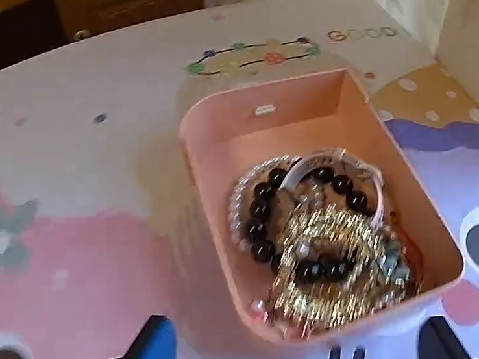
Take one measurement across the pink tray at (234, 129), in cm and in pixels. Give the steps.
True size ≈ 13.4 cm
Opposite edges: (213, 240), (411, 167)
Size in pixels = √((411 − 213)² + (240 − 167)²) = 211 px
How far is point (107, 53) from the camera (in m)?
0.360
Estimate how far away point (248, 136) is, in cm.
30.3
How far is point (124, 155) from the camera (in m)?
0.291
